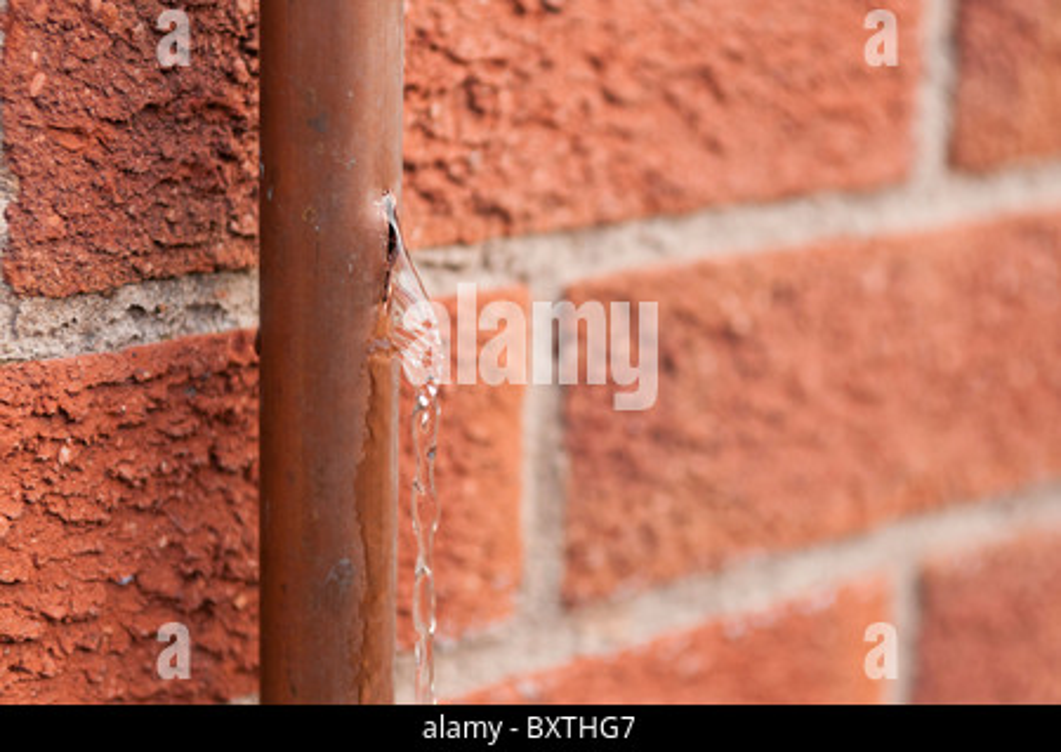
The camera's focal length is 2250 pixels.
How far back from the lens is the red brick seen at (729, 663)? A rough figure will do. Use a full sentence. The camera is separated from the red brick seen at (729, 663) by 481mm.
